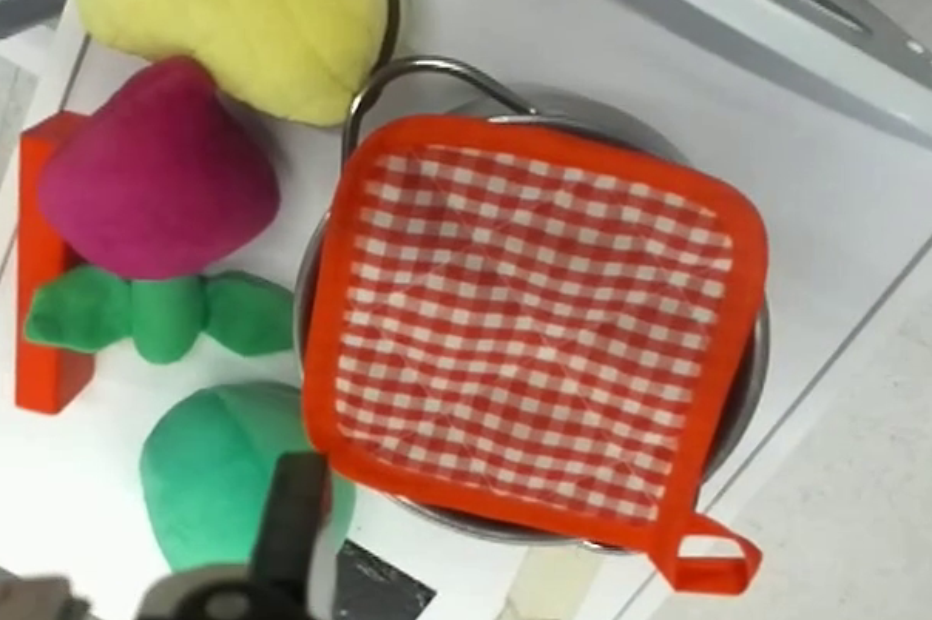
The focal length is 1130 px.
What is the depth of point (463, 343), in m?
0.291
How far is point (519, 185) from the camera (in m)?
0.272
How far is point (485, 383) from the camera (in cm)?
30.0
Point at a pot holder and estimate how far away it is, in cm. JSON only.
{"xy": [542, 266], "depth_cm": 28.0}
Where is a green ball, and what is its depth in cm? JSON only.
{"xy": [227, 431], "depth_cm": 33.5}
